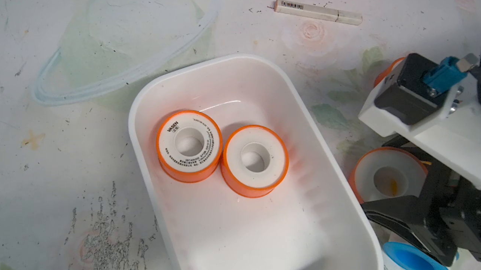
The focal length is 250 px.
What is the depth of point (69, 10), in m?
0.336
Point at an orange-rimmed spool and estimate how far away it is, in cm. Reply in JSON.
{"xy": [386, 177], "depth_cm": 27.1}
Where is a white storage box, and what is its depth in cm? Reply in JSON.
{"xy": [138, 146], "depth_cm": 21.8}
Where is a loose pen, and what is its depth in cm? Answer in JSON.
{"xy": [318, 12], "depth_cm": 36.4}
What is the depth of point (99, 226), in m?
0.257
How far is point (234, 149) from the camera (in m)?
0.266
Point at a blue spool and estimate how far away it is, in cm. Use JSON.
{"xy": [415, 265], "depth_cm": 25.1}
